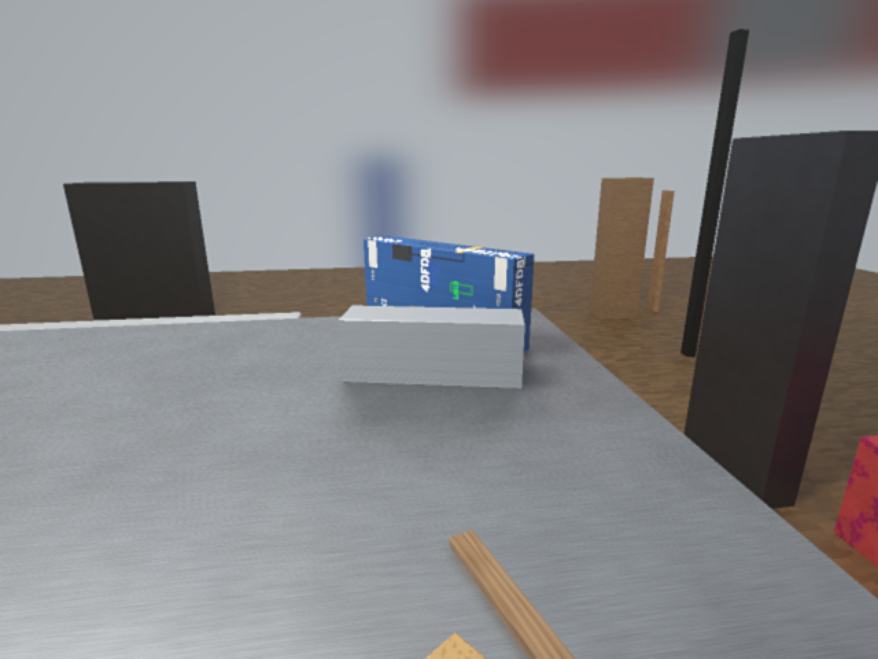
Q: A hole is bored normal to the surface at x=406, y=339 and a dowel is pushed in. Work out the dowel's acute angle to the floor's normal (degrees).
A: 90
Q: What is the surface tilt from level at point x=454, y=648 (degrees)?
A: 0
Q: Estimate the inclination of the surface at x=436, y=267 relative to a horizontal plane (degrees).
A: 90
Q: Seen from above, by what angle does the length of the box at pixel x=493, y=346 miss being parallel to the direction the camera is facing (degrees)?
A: 84
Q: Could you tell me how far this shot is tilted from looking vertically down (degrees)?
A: 72
